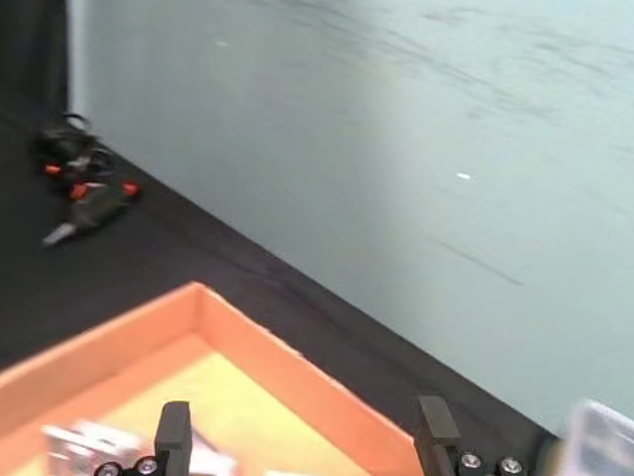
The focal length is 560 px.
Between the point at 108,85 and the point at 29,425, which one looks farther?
the point at 108,85

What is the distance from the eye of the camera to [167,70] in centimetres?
89.1

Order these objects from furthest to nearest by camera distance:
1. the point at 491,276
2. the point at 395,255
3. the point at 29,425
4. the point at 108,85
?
1. the point at 108,85
2. the point at 395,255
3. the point at 491,276
4. the point at 29,425

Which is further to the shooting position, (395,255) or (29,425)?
(395,255)

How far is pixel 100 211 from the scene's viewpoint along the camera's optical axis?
44.6cm

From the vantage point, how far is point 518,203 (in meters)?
0.63

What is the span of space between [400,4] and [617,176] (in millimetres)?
292

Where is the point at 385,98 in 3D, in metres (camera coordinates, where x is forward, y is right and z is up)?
(0.683, 0.082, 0.169)

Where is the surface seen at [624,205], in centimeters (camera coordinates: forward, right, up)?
(57.2, 29.8, 3.2)

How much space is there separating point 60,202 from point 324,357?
26.4 cm

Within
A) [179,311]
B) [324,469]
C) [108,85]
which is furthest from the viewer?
[108,85]

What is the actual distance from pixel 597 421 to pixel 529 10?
1.322 feet

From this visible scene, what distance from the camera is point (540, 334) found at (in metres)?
0.66

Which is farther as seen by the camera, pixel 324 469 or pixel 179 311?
pixel 179 311

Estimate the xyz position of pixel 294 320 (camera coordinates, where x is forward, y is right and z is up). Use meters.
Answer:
(0.423, -0.017, -0.062)

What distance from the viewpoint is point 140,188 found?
0.51m

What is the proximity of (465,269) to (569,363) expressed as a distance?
14.9 cm

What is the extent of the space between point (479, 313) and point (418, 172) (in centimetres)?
18.5

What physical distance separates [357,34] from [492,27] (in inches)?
6.34

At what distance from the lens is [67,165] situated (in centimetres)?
45.6

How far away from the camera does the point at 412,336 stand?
76.6cm

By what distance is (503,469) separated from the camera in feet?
0.46

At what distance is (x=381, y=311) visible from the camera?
78.4cm
